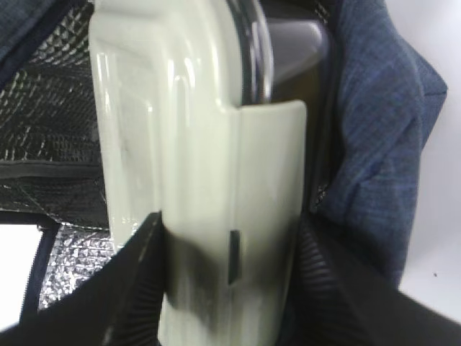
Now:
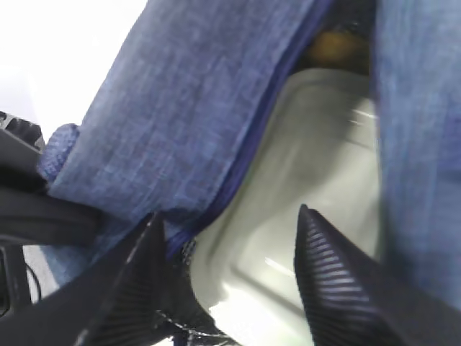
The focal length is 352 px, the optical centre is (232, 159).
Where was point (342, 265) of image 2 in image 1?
on the gripper
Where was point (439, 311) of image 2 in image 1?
on the gripper
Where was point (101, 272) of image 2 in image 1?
on the gripper
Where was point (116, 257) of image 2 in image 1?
on the gripper
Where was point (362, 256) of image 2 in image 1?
on the gripper
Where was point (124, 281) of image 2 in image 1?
on the gripper
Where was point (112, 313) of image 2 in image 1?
on the gripper
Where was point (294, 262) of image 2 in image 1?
on the gripper
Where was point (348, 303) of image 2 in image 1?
on the gripper
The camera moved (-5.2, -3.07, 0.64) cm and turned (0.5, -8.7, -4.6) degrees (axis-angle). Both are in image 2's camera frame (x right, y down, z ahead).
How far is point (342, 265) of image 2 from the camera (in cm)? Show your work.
Match in image 1: it moves with the camera, so can't triangulate
Estimated depth ≈ 8.4 cm
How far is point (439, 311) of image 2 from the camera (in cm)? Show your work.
Match in image 1: it moves with the camera, so can't triangulate
Estimated depth ≈ 6.6 cm
